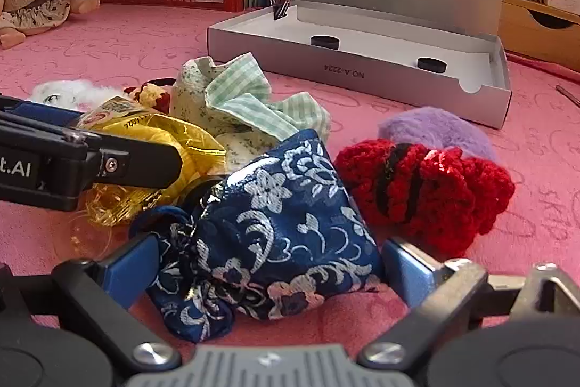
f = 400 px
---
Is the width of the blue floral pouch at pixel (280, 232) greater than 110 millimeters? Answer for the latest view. no
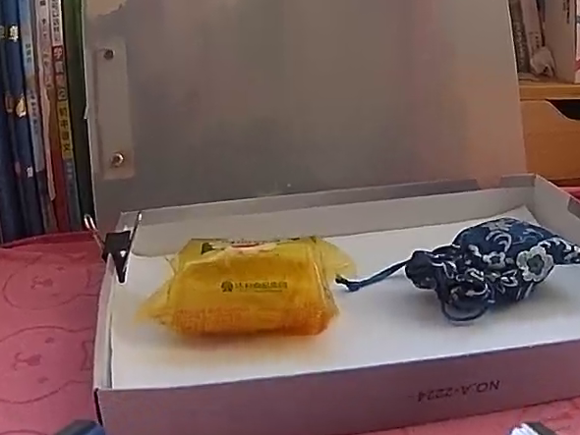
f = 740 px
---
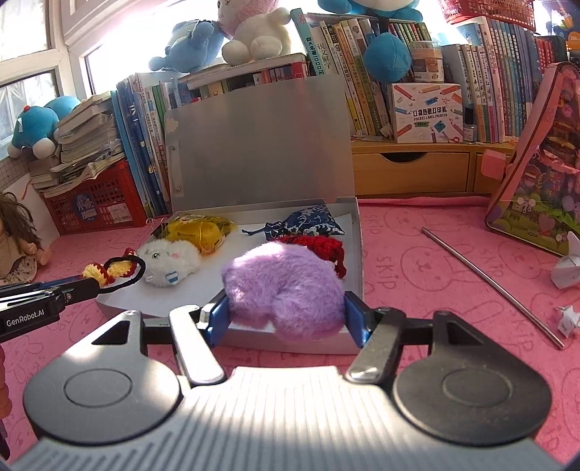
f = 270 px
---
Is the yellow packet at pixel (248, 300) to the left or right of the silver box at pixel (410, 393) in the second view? left
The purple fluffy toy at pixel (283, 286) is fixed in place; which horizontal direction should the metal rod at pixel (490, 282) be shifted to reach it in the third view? left
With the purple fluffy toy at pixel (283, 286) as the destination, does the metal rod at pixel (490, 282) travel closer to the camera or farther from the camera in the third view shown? closer
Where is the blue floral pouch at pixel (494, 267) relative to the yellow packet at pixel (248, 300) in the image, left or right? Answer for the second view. right
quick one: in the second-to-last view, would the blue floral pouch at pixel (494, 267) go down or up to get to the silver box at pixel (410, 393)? down
